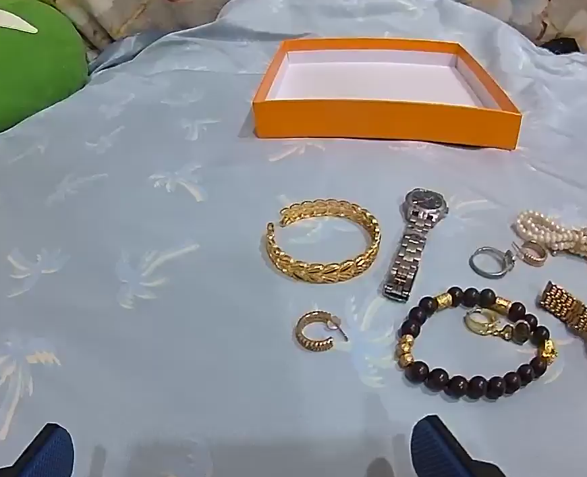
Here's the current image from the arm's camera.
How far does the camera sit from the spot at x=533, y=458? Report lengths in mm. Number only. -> 114
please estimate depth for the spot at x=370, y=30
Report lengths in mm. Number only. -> 485
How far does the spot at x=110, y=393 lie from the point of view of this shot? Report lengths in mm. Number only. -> 140
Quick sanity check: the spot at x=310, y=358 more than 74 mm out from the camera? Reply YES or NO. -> YES
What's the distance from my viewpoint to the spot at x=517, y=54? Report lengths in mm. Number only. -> 431
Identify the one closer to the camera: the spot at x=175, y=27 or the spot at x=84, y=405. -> spot at x=84, y=405
